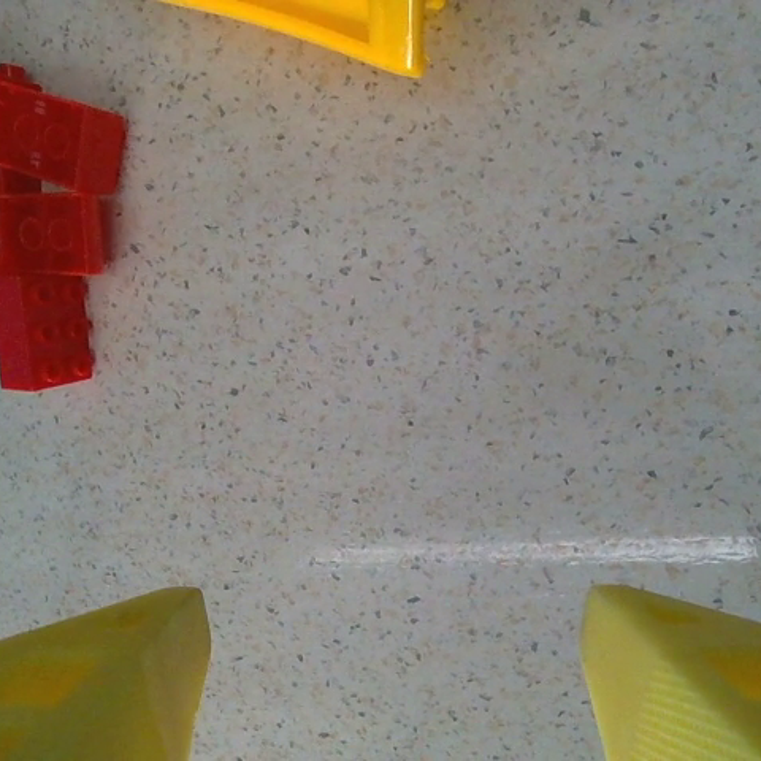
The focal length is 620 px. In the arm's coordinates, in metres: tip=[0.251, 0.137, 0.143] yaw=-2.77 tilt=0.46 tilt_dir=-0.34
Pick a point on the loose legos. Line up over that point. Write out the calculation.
Loose legos: pixel (30, 235)
Spot straight below the gripper: (527, 426)
Offset right in the picture ≈ -0.197 m
Offset up in the picture ≈ 0.073 m
Picture right, in the arm's axes = (cos(yaw), sin(yaw)) = (cos(-2.77), sin(-2.77)) = (-0.932, -0.363)
Picture up, in the arm's axes = (-sin(yaw), cos(yaw)) = (0.363, -0.932)
Move = offset right · picture right + offset up · picture up = -0.197 · (-0.932, -0.363) + 0.073 · (0.363, -0.932) = (0.210, 0.003) m
New position = tip + move = (0.251, 0.137) + (0.210, 0.003) = (0.461, 0.140) m
Distance to move = √(0.210² + 0.003²) = 0.210 m
Lined up before the move (within 0.02 m)? 0.210 ≥ 0.02, so no
